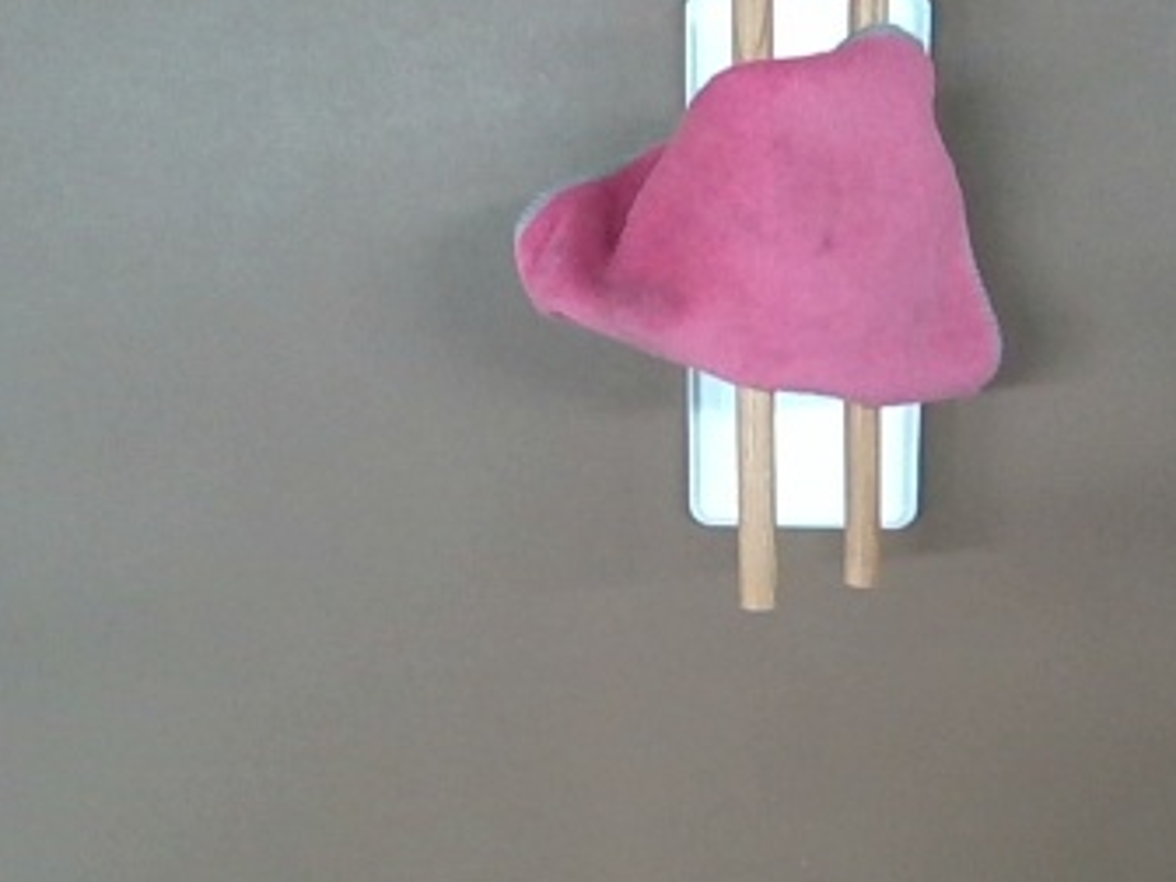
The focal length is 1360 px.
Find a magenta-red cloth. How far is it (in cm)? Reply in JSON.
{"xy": [785, 246], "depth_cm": 47.8}
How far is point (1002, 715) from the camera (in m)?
0.661
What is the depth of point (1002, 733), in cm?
66.3
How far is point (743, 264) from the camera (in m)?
0.479
